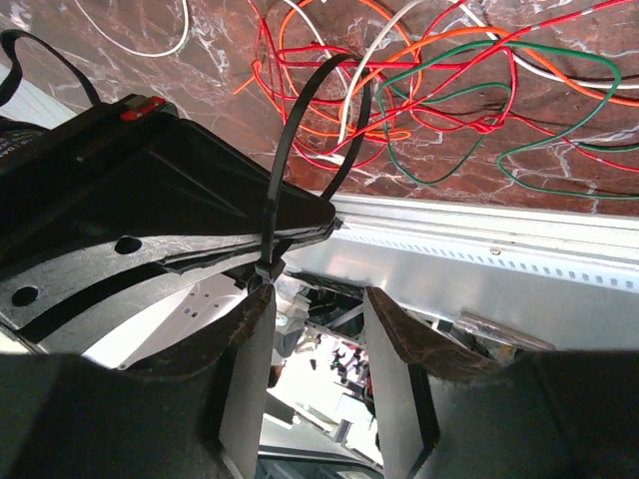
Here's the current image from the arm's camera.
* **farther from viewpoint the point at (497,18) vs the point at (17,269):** The point at (497,18).
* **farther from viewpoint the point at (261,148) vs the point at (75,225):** The point at (261,148).
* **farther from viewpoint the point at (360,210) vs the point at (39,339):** The point at (360,210).
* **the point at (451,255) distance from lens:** 45.4 cm.
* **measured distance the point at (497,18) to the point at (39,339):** 22.2 cm.
